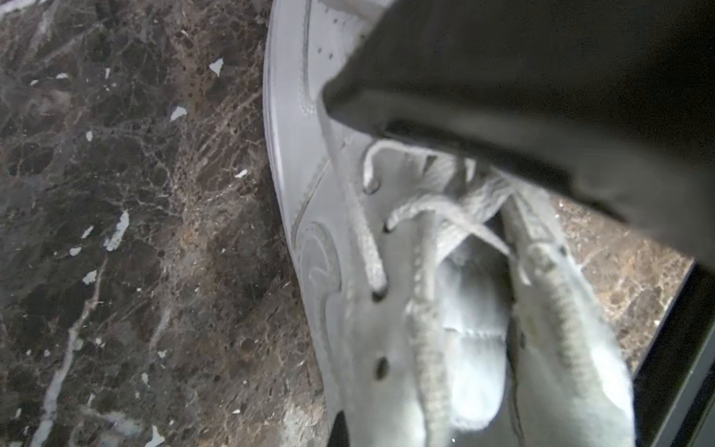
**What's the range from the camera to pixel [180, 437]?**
158 mm

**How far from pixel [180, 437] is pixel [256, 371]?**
42 mm

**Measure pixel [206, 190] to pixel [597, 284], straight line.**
202 mm

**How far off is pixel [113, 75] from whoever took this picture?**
166 mm

